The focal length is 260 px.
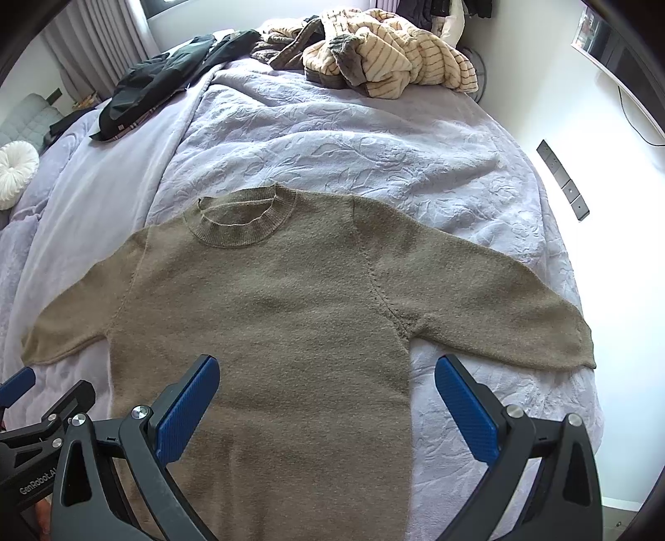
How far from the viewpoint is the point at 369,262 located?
1.062 feet

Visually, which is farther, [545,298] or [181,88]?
[181,88]

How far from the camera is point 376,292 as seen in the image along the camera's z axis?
1.006 feet

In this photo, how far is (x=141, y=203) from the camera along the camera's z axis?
0.382m

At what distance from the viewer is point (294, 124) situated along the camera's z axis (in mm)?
423

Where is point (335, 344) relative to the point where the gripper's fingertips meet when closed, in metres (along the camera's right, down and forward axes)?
(0.010, 0.033, 0.161)

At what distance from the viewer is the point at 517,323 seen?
0.264 metres

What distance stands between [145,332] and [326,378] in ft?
0.868

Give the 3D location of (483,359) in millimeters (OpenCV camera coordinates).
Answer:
(189, 91, 257)

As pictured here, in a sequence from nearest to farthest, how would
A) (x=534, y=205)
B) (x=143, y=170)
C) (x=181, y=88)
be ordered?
(x=534, y=205), (x=143, y=170), (x=181, y=88)

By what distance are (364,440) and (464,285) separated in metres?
0.220

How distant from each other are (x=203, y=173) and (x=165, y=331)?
27.3cm

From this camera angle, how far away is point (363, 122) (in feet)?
1.332

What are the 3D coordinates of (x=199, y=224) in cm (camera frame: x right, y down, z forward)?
(-19.0, -9.0, 34.6)

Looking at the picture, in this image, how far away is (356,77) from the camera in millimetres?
410

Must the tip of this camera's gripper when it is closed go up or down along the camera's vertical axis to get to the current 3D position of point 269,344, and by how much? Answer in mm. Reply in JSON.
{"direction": "down", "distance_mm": 35}

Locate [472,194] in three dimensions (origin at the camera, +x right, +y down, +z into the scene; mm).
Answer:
(228, -139, 334)

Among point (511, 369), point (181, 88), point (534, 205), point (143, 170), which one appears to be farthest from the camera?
point (181, 88)

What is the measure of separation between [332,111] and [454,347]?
0.452m

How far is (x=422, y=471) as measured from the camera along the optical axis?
0.710ft

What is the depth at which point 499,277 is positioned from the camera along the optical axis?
0.915 ft

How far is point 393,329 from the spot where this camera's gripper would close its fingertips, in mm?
175

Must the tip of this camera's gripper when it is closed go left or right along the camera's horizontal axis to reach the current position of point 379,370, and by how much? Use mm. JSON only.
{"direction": "right", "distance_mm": 59}

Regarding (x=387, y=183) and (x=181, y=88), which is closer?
(x=387, y=183)

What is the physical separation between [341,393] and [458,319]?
0.534 ft

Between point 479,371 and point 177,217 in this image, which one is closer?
point 479,371

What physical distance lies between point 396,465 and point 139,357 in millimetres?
364
